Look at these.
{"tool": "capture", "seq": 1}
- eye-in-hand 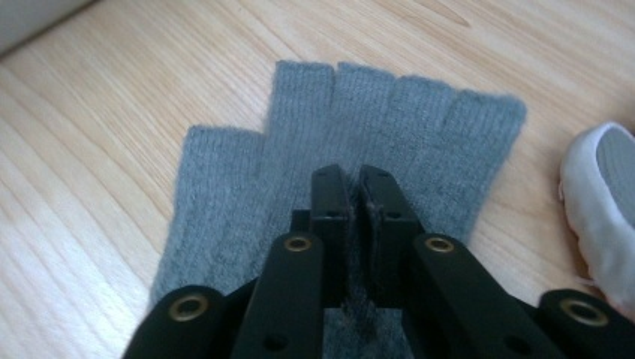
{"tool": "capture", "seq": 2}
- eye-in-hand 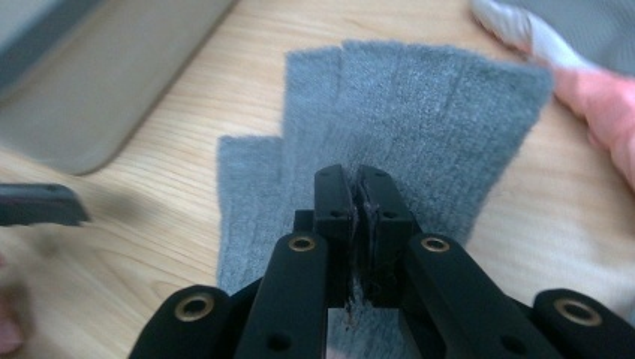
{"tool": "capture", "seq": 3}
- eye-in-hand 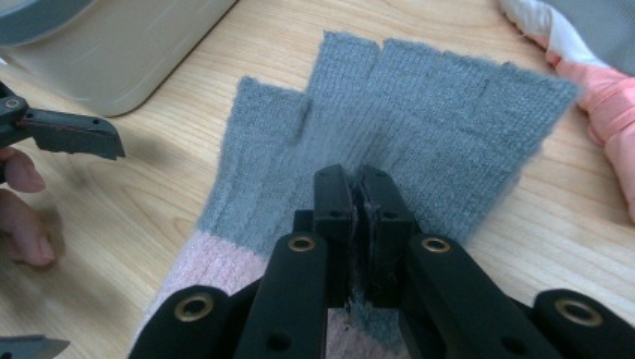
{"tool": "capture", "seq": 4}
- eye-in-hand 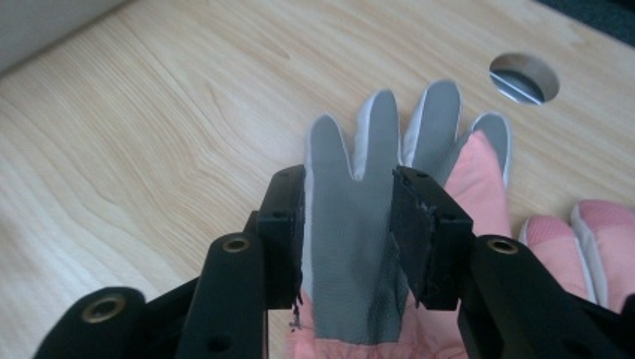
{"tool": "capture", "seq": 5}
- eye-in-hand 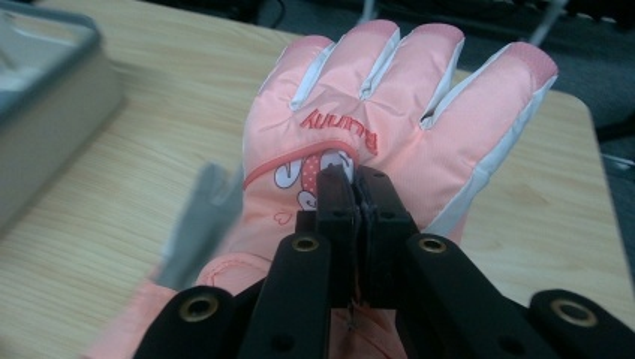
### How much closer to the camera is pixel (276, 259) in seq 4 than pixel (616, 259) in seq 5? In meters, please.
0.21 metres

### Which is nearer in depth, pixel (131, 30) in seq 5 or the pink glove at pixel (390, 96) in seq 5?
the pink glove at pixel (390, 96) in seq 5

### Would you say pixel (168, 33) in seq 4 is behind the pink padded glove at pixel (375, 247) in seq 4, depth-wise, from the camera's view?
yep

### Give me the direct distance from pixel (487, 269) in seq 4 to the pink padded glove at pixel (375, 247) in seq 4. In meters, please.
0.09 metres

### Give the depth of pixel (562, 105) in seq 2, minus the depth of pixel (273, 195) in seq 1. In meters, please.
0.08 metres

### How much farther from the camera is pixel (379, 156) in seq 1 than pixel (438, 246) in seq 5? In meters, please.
0.03 metres

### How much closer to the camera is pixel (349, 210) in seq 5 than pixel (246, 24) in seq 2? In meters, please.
0.20 metres

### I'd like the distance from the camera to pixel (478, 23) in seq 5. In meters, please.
1.63 metres

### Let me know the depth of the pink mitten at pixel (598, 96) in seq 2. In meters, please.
0.14 metres

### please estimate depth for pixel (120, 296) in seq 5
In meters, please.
0.25 metres

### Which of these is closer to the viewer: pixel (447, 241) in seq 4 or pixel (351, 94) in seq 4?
pixel (447, 241) in seq 4

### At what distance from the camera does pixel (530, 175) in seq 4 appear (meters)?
0.20 metres

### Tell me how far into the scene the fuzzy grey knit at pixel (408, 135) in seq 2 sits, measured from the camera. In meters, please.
0.13 metres

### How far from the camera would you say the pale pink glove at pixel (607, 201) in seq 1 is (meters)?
0.10 metres

